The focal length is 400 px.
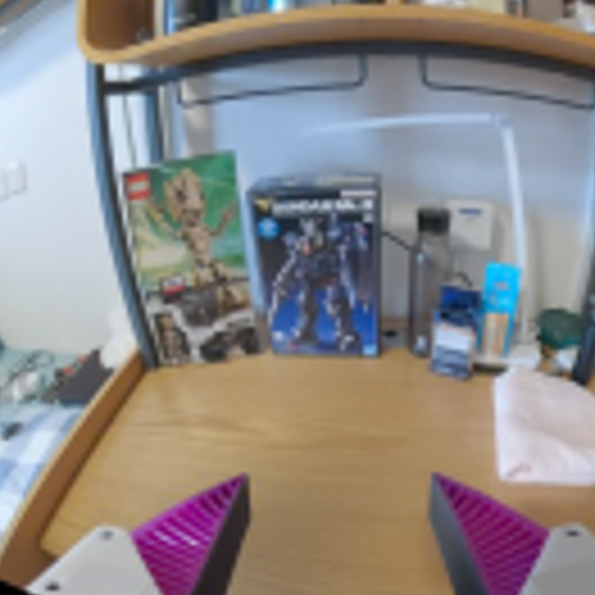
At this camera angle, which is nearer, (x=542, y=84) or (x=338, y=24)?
(x=338, y=24)

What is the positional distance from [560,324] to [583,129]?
39.8 centimetres

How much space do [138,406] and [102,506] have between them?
0.21 meters

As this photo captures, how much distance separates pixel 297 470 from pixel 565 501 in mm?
352

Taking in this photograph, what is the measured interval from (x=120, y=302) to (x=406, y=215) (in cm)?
72.9

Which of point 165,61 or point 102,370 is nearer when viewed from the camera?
point 165,61

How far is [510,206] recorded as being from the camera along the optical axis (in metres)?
0.68

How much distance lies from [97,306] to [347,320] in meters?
0.72

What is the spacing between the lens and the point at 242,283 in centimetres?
67.8

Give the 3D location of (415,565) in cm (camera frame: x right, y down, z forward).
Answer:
(11.9, 28.1, 33.5)

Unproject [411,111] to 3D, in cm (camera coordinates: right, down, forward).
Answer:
(19.7, -34.2, 64.4)

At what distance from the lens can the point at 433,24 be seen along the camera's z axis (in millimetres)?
382

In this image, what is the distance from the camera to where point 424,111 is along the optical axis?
638 millimetres

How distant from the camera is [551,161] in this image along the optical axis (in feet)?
2.03

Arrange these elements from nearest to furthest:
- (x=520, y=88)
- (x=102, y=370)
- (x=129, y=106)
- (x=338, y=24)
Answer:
(x=338, y=24), (x=520, y=88), (x=129, y=106), (x=102, y=370)

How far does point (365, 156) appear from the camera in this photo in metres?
0.70

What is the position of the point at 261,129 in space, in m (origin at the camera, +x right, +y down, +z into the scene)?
(-0.074, -0.322, 0.712)

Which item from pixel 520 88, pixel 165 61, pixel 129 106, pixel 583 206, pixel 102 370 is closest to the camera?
pixel 165 61

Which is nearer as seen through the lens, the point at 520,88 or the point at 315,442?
the point at 315,442

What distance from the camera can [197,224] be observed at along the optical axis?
2.086 feet

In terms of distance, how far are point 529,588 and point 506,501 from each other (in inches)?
16.31

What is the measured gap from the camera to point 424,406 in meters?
0.56

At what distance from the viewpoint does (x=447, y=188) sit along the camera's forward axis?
0.69m
